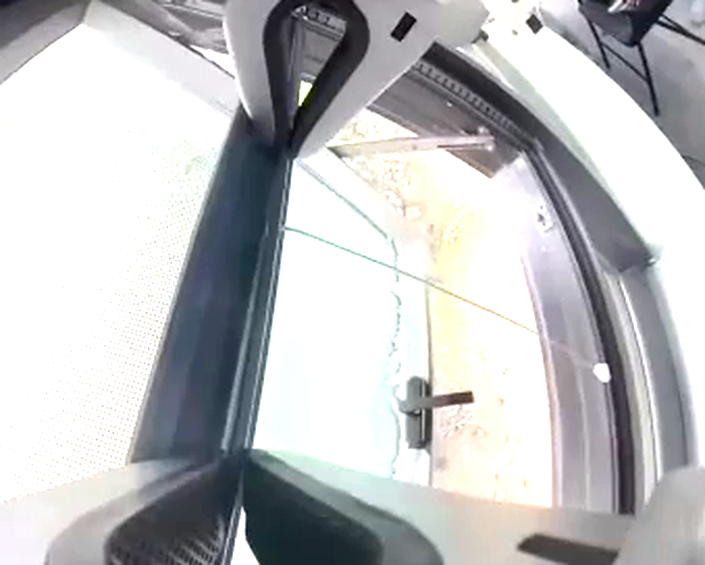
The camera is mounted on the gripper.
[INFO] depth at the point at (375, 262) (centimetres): 67
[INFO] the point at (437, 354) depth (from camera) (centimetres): 63
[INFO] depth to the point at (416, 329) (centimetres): 64
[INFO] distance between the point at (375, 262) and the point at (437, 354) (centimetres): 22
